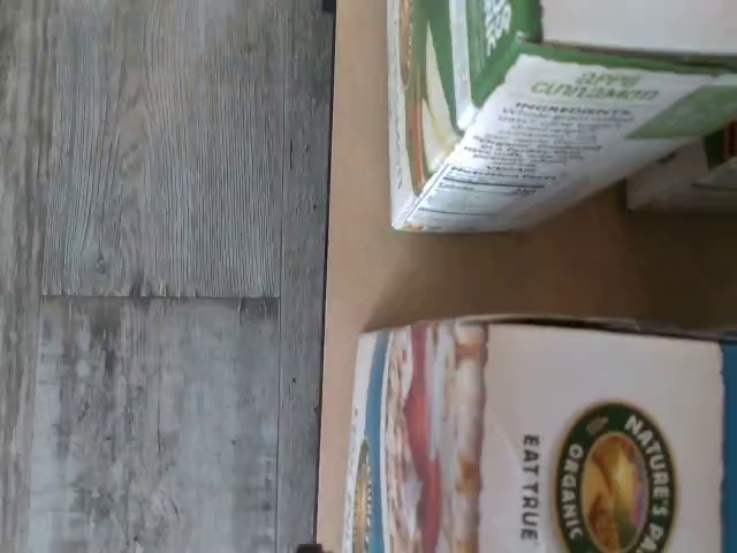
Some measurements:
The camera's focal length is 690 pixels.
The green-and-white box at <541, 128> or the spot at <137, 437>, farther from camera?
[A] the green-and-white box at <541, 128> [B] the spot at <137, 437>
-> B
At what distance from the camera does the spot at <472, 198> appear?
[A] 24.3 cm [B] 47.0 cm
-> A
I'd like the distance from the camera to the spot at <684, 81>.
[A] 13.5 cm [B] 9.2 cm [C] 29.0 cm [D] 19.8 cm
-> A
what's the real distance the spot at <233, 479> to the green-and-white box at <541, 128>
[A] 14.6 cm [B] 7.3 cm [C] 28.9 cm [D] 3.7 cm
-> C
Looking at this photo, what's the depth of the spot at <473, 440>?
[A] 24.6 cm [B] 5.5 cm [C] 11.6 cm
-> C
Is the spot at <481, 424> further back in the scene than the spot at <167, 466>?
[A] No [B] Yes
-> A
